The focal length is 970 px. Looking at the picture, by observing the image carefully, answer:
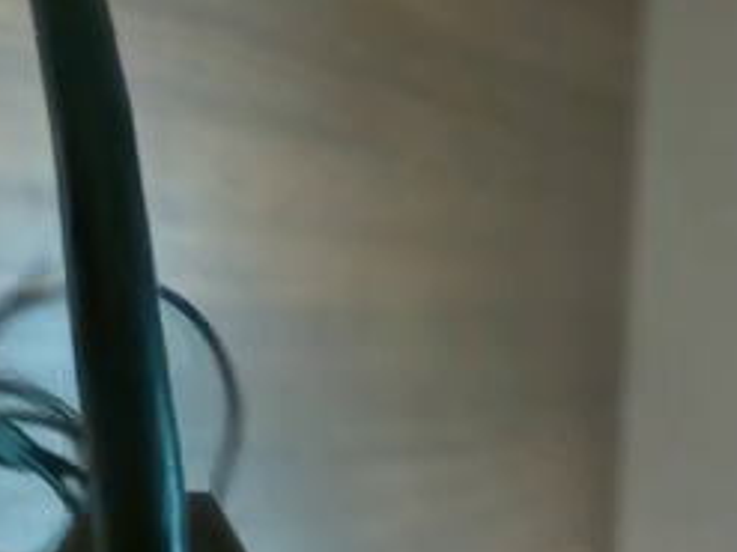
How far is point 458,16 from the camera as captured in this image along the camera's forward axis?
0.707 metres

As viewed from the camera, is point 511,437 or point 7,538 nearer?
point 7,538

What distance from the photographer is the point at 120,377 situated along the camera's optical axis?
0.214 feet

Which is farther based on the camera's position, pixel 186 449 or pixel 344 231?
pixel 344 231

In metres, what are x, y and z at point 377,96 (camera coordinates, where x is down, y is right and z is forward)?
(-0.117, 0.004, 0.639)

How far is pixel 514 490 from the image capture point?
816 millimetres

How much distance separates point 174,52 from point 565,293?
462 mm

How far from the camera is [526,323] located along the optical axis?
0.812m

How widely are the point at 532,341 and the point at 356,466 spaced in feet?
0.751

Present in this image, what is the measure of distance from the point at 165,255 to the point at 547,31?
1.420ft

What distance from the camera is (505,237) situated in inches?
30.66

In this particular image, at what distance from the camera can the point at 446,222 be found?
2.335 ft

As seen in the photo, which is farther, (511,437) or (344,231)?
(511,437)

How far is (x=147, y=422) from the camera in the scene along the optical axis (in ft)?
0.215

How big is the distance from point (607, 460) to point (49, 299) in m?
0.627

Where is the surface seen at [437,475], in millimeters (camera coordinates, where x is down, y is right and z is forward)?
(141, 44, 727)

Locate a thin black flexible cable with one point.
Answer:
[99,165]

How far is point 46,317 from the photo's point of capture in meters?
0.449
